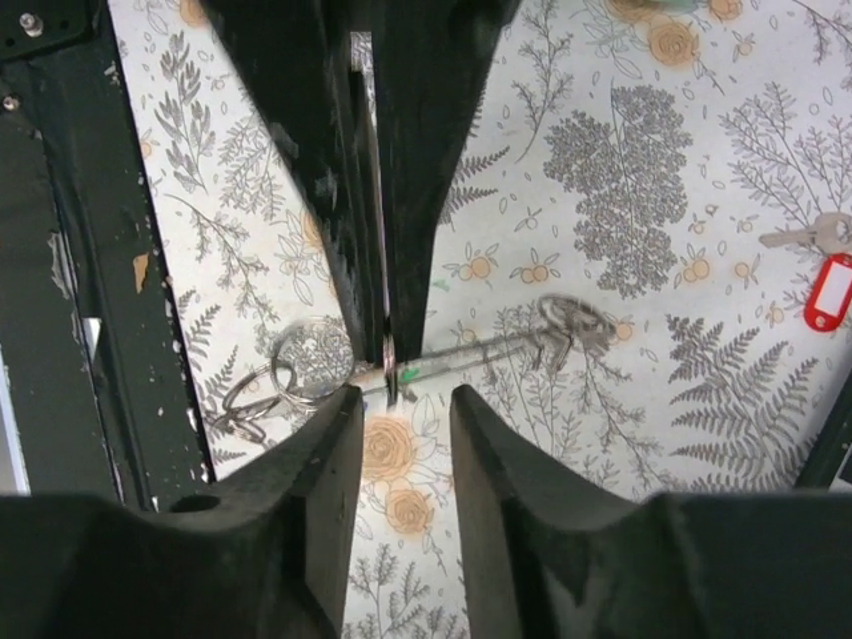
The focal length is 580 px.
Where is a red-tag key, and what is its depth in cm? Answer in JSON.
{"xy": [831, 290], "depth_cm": 33.9}
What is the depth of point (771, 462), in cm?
33.8
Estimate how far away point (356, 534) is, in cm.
35.7
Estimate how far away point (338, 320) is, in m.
0.36
